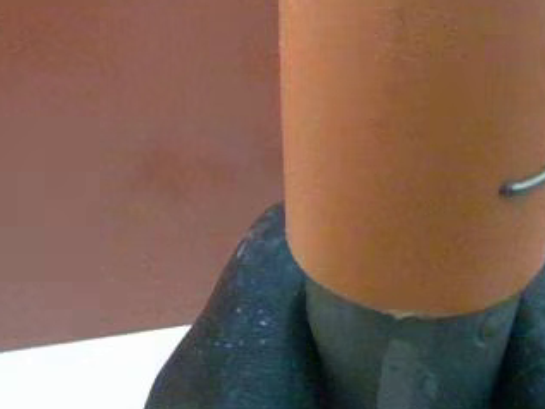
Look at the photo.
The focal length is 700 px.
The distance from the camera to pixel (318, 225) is 6.0 centimetres.
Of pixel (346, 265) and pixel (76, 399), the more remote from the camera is pixel (76, 399).
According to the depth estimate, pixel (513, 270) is 5.9 centimetres from the camera.
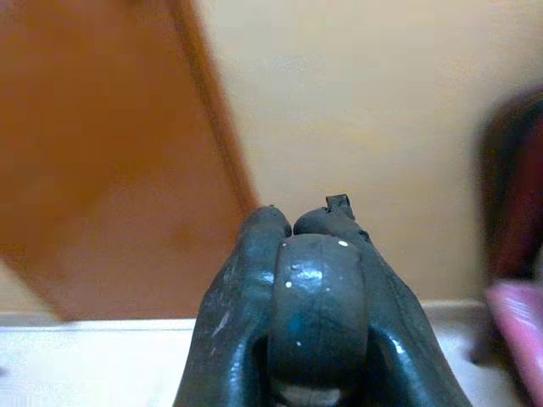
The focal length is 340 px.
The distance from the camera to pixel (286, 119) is 62.2 centimetres.
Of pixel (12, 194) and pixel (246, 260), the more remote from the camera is pixel (12, 194).
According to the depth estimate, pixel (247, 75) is 58.0 centimetres from the camera.
